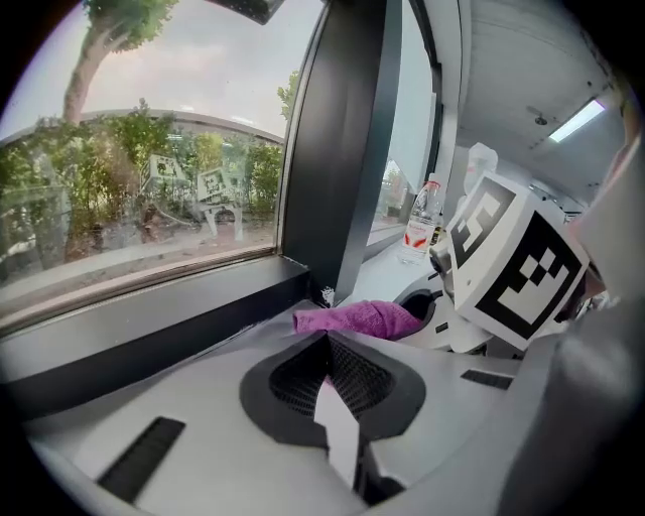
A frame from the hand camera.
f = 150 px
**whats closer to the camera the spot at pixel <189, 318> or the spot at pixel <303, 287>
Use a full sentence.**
Of the spot at pixel <189, 318> and the spot at pixel <303, 287>, the lower depth value goes to the spot at pixel <189, 318>.

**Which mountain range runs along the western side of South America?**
The Andes run along the western side of South America.

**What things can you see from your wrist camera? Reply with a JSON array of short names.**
["window", "tree", "bushes", "purple cloth", "clear plastic bottle", "white block with black-and-white marker patterns", "ceiling light", "gripper"]

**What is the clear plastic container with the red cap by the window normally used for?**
Holding drinks

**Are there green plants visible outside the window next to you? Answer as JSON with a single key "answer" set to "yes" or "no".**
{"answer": "yes"}

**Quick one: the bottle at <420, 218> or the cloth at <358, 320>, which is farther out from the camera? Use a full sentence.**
Comparing the bottle at <420, 218> and the cloth at <358, 320>, the more distant object is the bottle.

